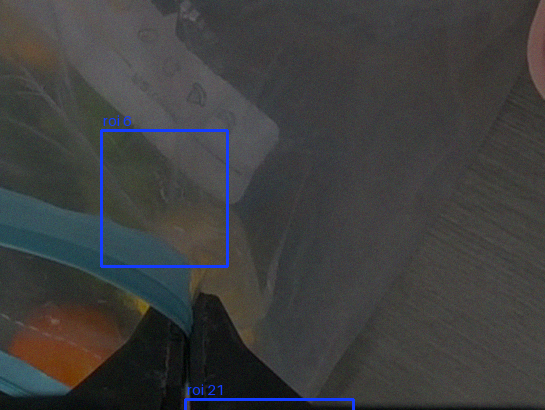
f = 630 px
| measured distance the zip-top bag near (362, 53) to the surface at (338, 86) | 20 millimeters |
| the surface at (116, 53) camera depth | 339 millimeters |
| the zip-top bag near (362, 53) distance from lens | 330 millimeters |
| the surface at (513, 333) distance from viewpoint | 340 millimeters |
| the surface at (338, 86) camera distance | 337 millimeters |
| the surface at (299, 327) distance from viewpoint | 366 millimeters |
